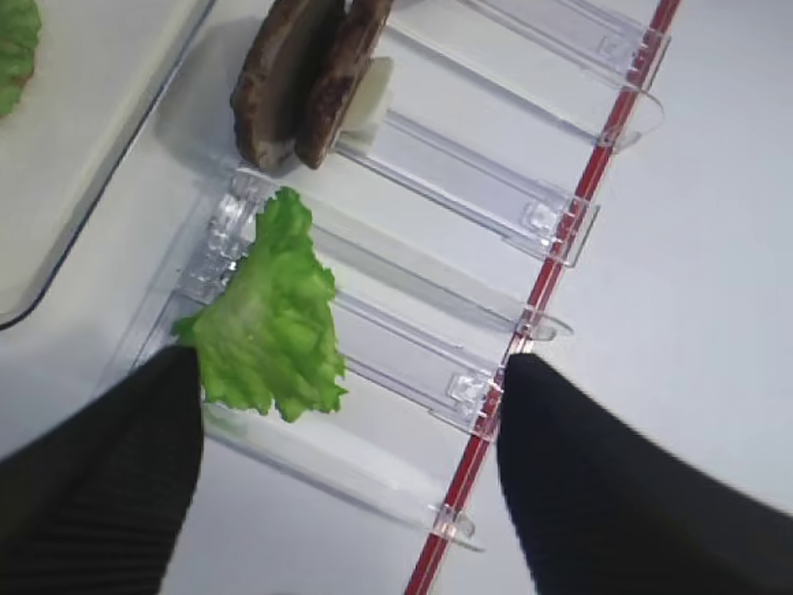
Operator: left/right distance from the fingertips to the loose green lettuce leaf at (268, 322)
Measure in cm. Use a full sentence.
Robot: The left/right displacement of the loose green lettuce leaf at (268, 322) relative to the tool tip is 3.6 cm to the left.
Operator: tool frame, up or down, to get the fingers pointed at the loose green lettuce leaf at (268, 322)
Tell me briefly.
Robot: Move the gripper down.
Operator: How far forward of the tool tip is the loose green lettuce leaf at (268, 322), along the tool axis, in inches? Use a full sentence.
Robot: To be level with the loose green lettuce leaf at (268, 322), the gripper must still advance 5.3 in.
